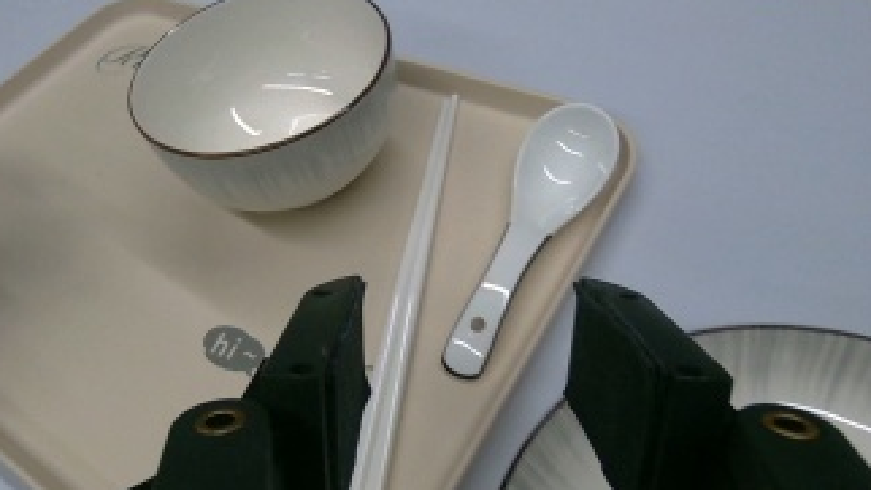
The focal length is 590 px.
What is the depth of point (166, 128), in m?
0.26
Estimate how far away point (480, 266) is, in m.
0.25
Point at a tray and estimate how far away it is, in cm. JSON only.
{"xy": [47, 315], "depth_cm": 27.5}
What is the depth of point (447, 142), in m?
0.29
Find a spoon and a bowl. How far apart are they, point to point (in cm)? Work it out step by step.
Spoon: pixel (569, 152), depth ~ 25.9 cm
Bowl: pixel (261, 85), depth ~ 30.2 cm
Difference across the image ~ 15.5 cm
Depth difference = 30.2 - 25.9 = 4.3 cm
Straight-line distance = sqrt(difference across the image**2 + depth difference**2) = sqrt(15.5**2 + 4.3**2) = 16.1 cm
